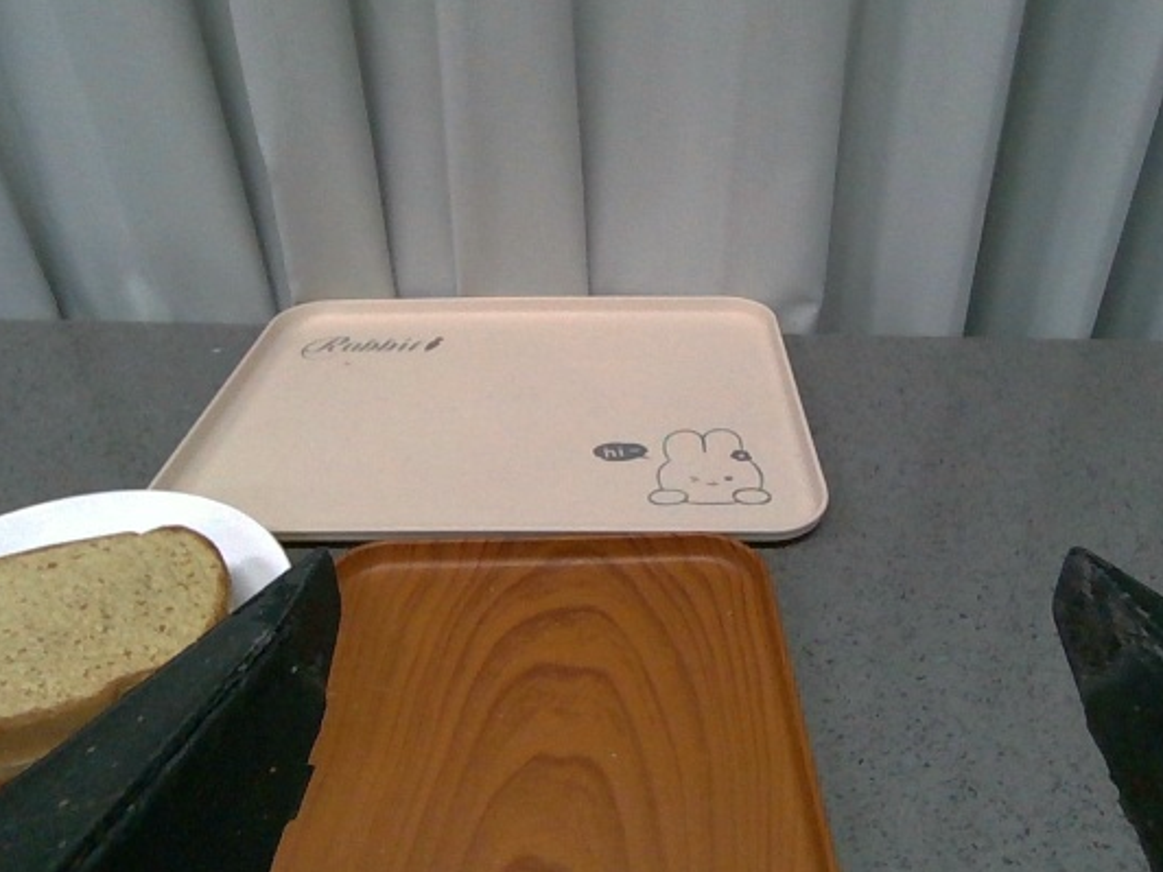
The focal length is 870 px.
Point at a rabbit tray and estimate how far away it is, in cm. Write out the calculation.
Position in the image: (501, 411)
Opposite edges: (200, 419), (805, 419)
Apparent size = 805 - 200 = 605 px
True size ≈ 38.0 cm
Distance from the camera = focal length · true size / apparent size = 870 · 38.0 / 605 = 54.6 cm
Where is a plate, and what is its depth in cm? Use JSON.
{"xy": [106, 514], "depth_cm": 43.9}
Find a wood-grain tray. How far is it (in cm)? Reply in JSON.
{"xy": [541, 713], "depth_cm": 36.7}
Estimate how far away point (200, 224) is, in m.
0.64
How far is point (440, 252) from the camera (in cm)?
65.9
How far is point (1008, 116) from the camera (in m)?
0.61
